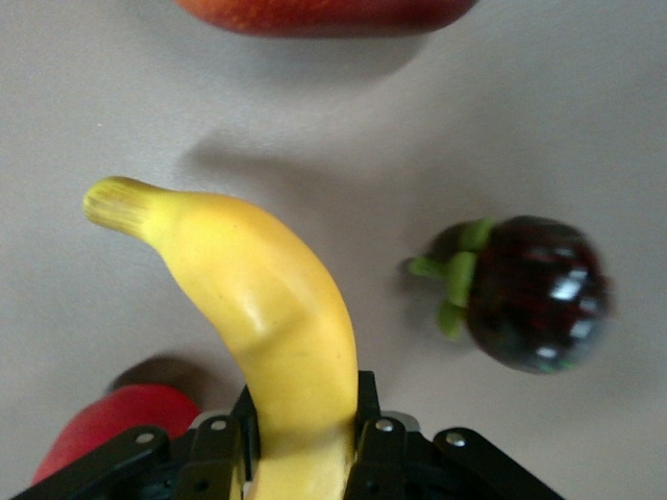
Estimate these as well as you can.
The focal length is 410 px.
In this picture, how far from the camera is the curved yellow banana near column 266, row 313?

Roughly 0.114 metres from the viewpoint.

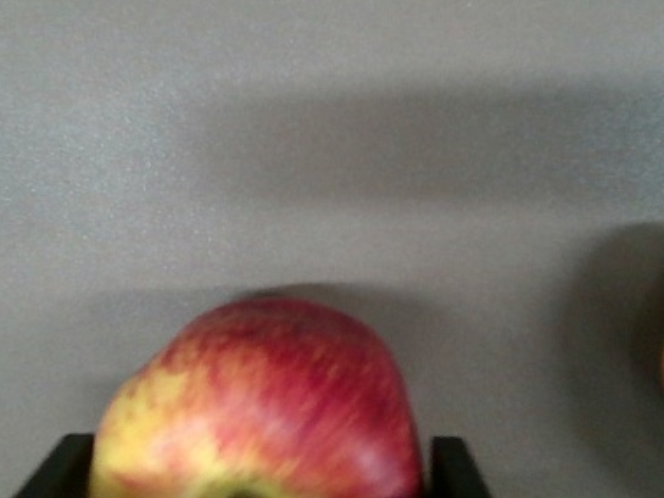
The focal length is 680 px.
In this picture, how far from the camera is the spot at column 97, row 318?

Roughly 0.185 metres from the viewpoint.

